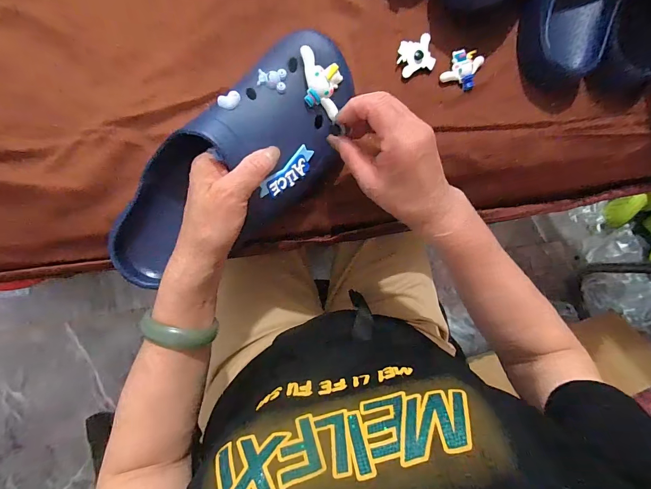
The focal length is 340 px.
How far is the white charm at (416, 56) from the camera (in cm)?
38.8
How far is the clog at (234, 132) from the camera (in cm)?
32.3
